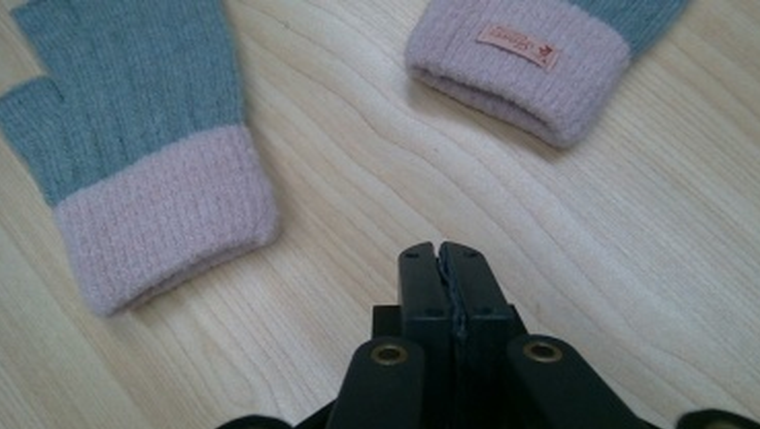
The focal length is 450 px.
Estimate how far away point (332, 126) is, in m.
0.193
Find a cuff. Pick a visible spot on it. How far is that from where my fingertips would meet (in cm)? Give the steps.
Where the fingertips would meet: pixel (434, 273), depth ≈ 11.2 cm
Cuff: pixel (169, 217), depth ≈ 17.3 cm
Forward = object depth − fingertip depth = 17.3 − 11.2 = 6.1 cm
Right of the fingertips ≈ -9.7 cm
Down from the fingertips ≈ -1.8 cm
Distance = √(forward² + right² + down²) = √(6.1² + (-9.7)² + (-1.8)²) = 11.6 cm
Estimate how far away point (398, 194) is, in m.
0.186
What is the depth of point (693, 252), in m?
0.175
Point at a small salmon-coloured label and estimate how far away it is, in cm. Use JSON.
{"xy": [497, 36], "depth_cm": 17.7}
